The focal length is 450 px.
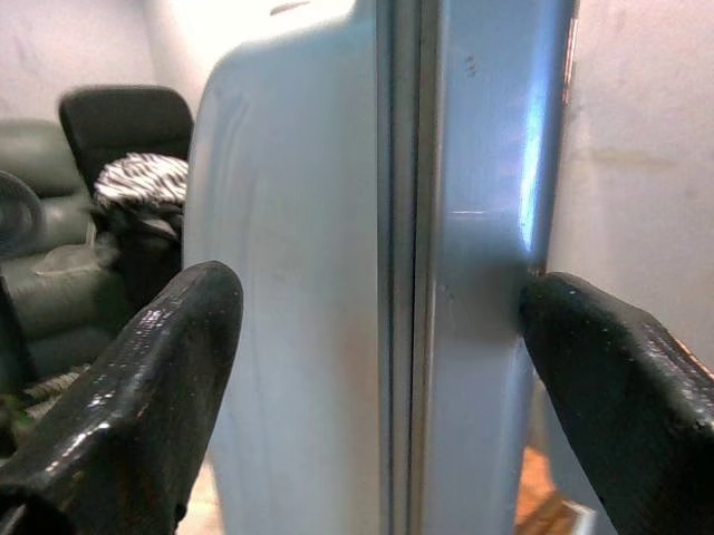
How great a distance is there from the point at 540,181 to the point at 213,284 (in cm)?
7.2

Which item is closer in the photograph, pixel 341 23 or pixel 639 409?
pixel 639 409

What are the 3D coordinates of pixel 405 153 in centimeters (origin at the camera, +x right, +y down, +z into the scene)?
(1.0, -2.3, 9.4)

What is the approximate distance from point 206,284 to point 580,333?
0.068m

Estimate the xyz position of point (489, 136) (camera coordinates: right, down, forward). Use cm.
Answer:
(2.7, -2.6, 9.3)

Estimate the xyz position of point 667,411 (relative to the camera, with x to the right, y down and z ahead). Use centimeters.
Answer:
(4.1, 2.0, 6.0)

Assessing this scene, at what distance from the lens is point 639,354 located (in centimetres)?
6.6

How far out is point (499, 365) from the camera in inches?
4.32

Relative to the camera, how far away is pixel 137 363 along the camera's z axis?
0.202 ft

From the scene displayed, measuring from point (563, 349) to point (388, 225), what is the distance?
43 mm

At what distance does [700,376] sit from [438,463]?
0.068 meters

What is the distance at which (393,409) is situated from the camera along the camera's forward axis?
114 millimetres

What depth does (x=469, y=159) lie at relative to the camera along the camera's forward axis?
0.093 metres

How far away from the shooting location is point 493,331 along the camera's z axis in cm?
10.6

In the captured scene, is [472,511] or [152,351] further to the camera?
[472,511]

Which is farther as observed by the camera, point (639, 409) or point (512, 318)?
point (512, 318)

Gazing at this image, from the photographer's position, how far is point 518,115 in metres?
0.094

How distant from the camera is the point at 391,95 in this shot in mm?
93

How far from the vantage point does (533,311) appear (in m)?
0.097

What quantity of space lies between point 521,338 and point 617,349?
40 mm
